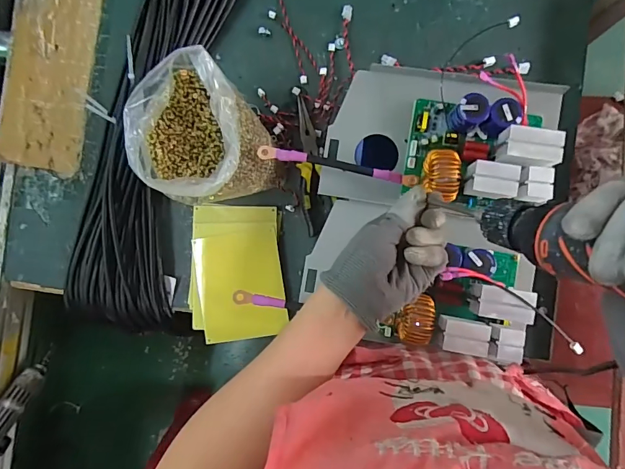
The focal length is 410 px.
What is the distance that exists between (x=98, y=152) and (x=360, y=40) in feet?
1.410

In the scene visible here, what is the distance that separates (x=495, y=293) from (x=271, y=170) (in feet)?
1.053

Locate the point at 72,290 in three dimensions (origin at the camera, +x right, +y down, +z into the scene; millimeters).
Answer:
(-359, 83, 620)

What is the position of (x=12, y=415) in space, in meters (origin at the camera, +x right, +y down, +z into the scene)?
(-0.463, 0.279, 0.637)

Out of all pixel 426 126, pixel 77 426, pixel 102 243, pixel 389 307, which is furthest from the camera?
pixel 77 426

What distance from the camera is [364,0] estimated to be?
23.86 inches

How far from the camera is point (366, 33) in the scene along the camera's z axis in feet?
1.987

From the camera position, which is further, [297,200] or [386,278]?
[297,200]

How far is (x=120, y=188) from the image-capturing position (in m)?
0.592

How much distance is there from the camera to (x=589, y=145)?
3.006 feet

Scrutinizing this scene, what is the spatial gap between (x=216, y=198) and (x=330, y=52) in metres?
0.280

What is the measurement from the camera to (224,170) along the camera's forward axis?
49.5cm

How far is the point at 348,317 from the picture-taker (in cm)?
34.7

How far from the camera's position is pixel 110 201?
0.583 metres

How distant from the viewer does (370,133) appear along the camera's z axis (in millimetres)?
522

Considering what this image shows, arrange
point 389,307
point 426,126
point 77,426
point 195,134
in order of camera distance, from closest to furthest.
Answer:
1. point 389,307
2. point 426,126
3. point 195,134
4. point 77,426

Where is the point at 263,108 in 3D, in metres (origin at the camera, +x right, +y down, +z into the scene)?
(-0.072, -0.187, 0.615)

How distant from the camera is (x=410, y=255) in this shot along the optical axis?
1.152 feet

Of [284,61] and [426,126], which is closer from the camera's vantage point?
[426,126]

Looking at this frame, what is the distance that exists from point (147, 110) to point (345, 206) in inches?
10.37

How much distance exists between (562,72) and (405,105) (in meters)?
0.253

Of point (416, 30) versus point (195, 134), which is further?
point (416, 30)

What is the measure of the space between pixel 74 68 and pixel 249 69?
27.4 cm
